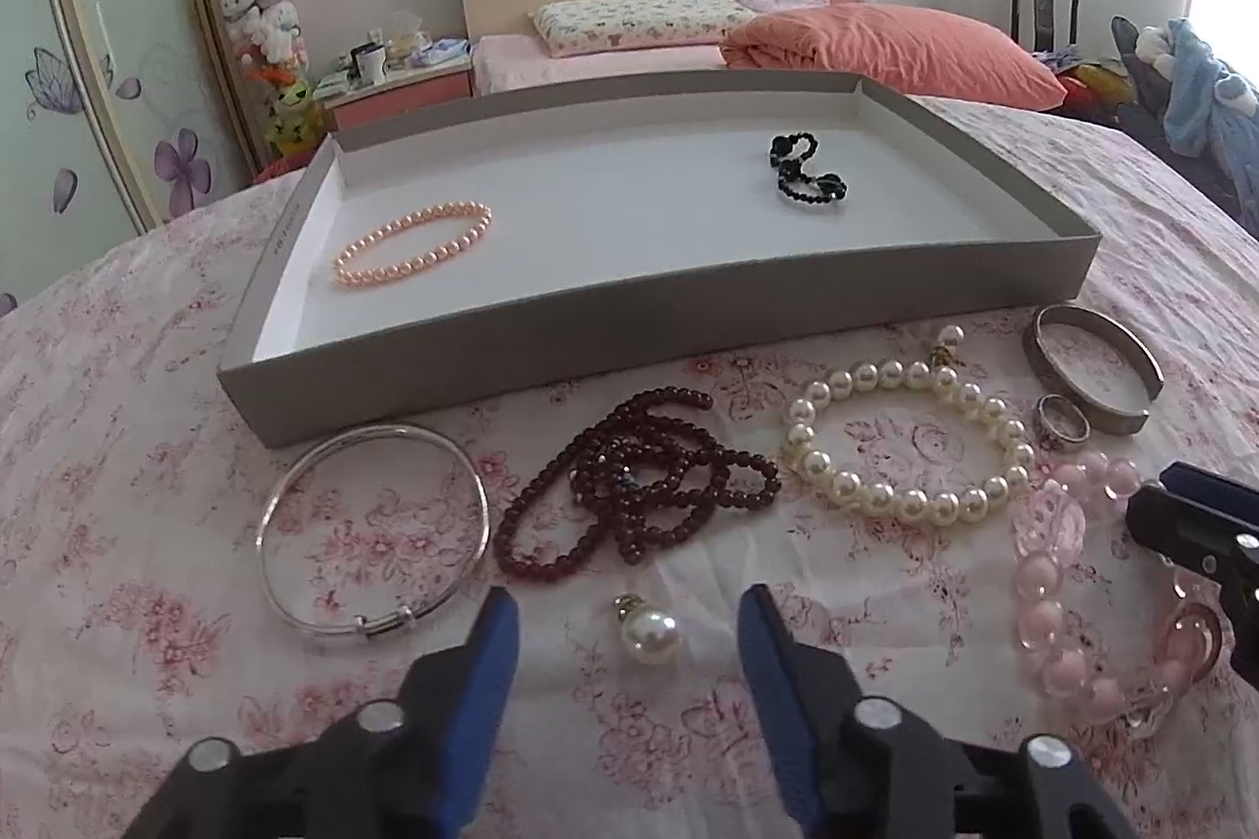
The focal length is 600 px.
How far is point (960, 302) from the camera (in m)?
0.189
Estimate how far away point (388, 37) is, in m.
1.544
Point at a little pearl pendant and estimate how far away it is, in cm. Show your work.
Location: (651, 636)
Edge pixels: (643, 599), (657, 664)
Span in the image = √((657 - 643)² + (664 - 599)²) = 66 px
Real span ≈ 1.5 cm
Distance from the camera = focal length · real span / span in the image = 600 · 1.5 / 66 = 13.6 cm
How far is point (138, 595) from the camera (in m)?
0.136
